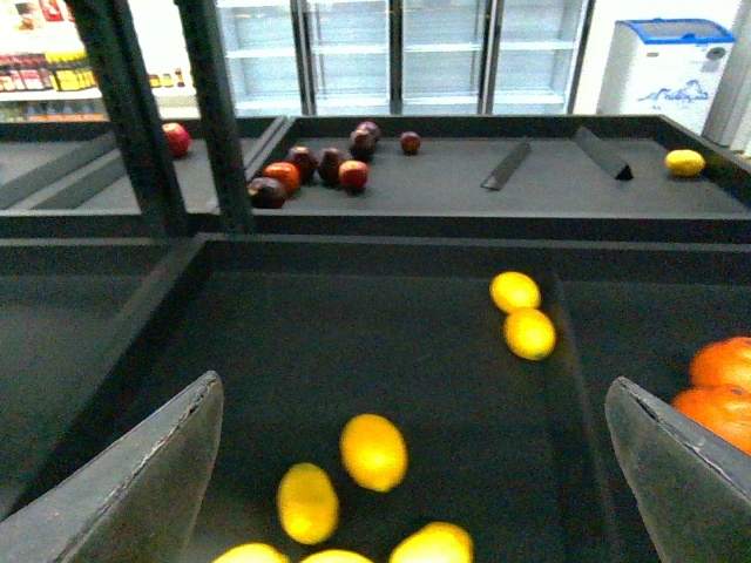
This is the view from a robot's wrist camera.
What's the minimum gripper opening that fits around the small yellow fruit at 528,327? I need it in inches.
Probably around 2.8 inches.
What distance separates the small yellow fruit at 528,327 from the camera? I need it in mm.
Depth: 667 millimetres.
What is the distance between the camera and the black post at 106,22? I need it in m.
The camera is 0.672 metres from the black post at 106,22.
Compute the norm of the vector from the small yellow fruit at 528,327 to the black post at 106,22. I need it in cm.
approx 75.3 centimetres
